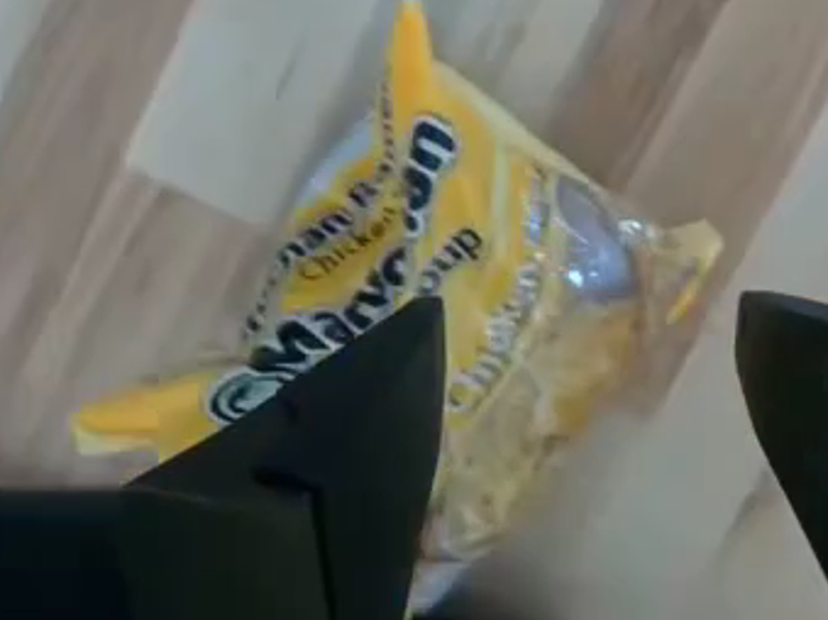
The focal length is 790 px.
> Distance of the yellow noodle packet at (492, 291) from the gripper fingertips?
The gap is 0.072 meters.
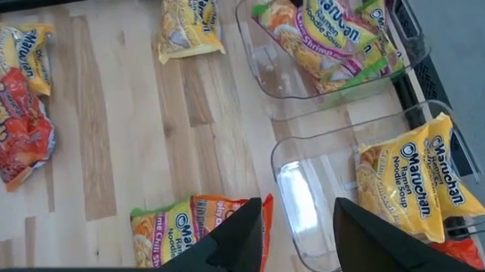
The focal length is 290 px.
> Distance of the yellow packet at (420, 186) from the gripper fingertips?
The gap is 0.305 meters.
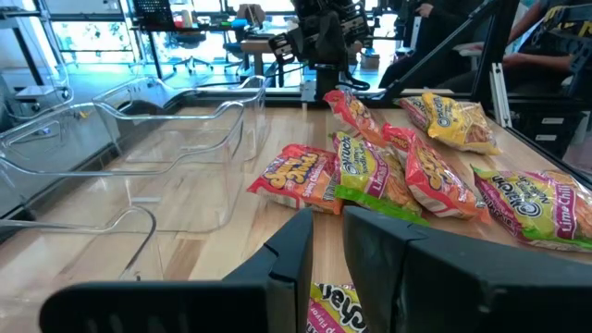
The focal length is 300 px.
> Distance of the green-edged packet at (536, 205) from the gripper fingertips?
The gap is 0.341 meters.
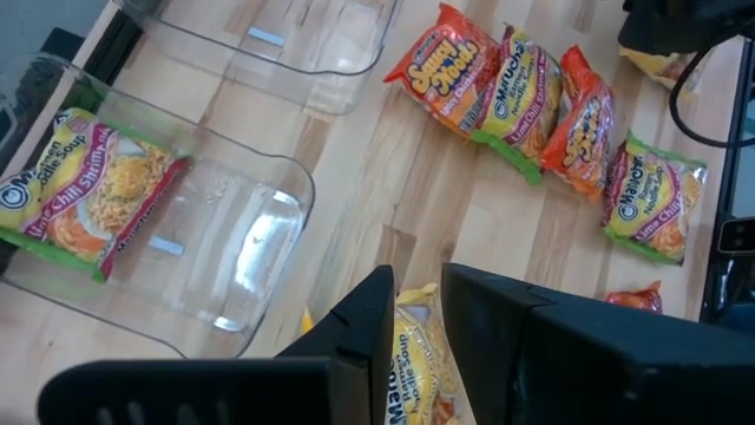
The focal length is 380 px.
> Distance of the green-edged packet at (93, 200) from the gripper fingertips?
The gap is 0.344 meters.
